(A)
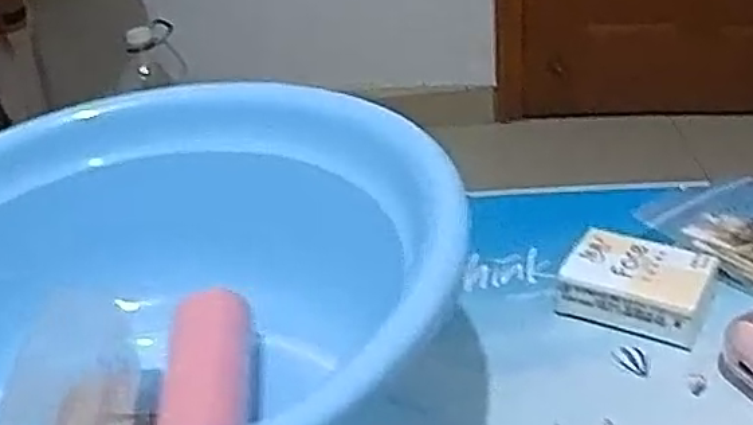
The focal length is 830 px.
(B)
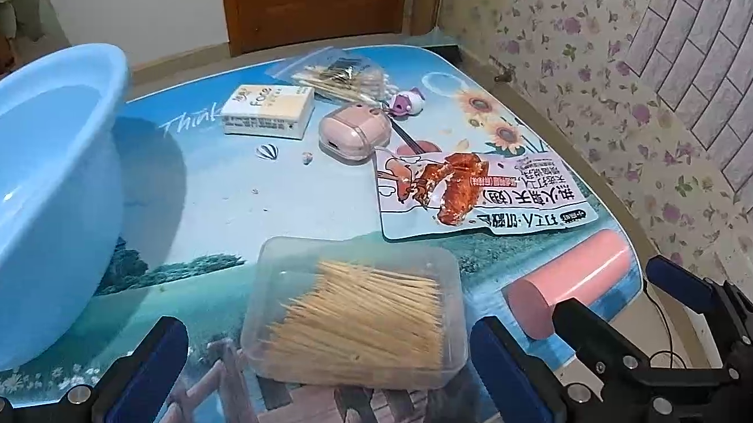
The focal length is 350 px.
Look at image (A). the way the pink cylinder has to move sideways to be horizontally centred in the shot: right.
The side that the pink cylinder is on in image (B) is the right.
